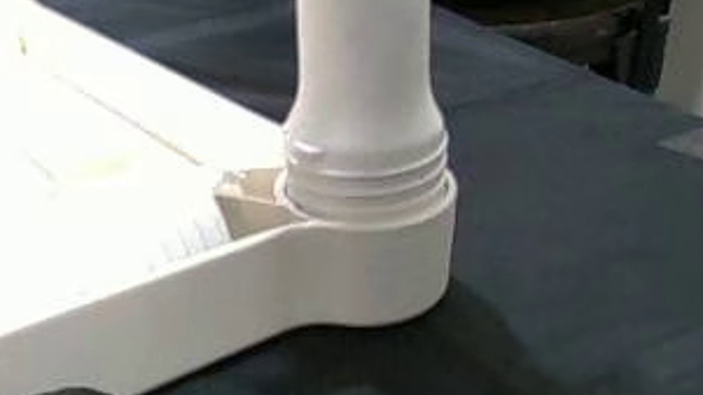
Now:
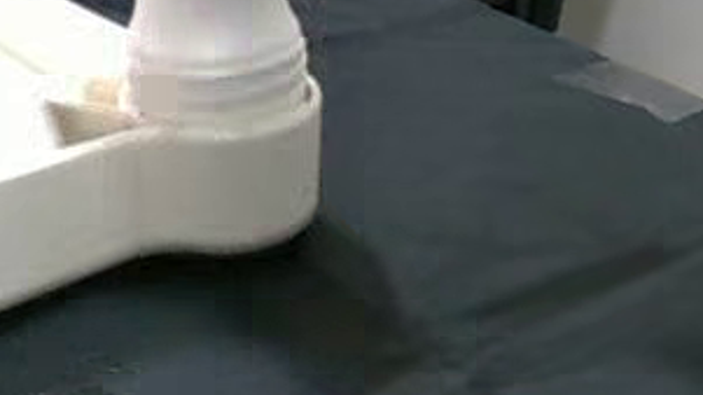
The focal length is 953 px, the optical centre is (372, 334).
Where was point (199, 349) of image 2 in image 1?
out of view
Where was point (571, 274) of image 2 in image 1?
[684, 341]
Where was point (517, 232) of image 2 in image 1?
[631, 300]
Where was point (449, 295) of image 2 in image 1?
[569, 362]
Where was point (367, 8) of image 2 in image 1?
[477, 78]
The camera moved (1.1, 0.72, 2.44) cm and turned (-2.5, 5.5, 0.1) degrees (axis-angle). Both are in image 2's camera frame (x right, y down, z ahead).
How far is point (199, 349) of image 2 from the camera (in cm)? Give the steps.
Same point in image 1: out of view, so can't triangulate
Depth by eye ~ 26.7 cm
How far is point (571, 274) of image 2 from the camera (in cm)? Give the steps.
Same point in image 1: (684, 341)
Lens distortion: small
Corrected for the turn = (684, 341) rotated by (2.5, -5.5, -0.1) degrees = (586, 299)
Disparity in y = 299 - 274 = 25 px
Pixels from centre = 299 - 334 = -35 px
Depth = (focal length * move down - pixels from centre * move ahead) / disparity = (953 * 0.72 - (-35) * 2.44) / 25 = (686.16 - (-85.4)) / 25 = 771.56 / 25 = 30.9 cm
